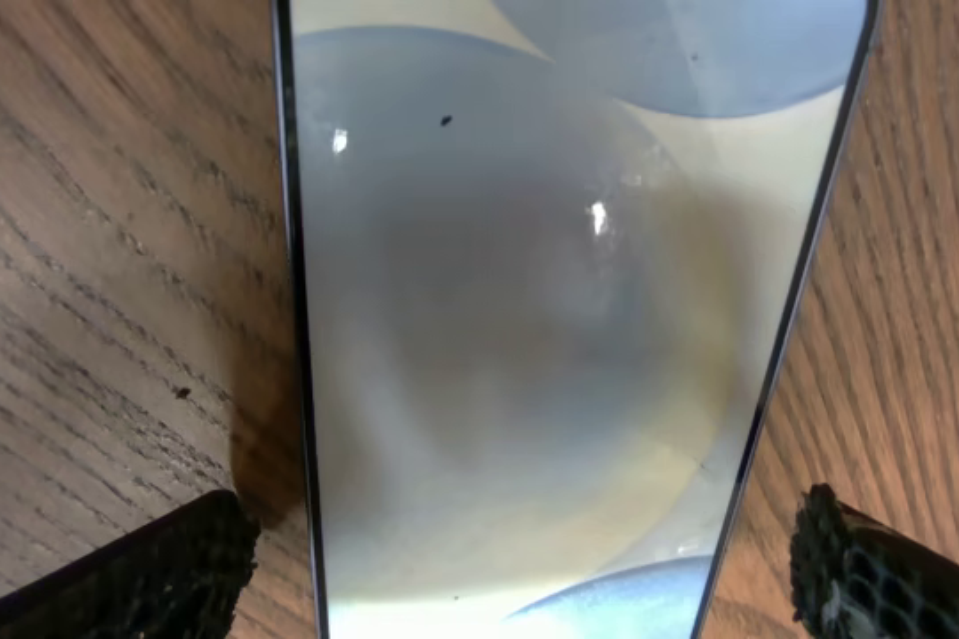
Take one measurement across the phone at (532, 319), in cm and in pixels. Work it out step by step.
Real size ≈ 8.3 cm
Endpoints: (297, 319), (791, 319)
Size in the image = 791 - 297 = 494 px
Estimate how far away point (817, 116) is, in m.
0.088
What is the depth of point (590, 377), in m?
0.095
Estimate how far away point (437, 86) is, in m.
0.076
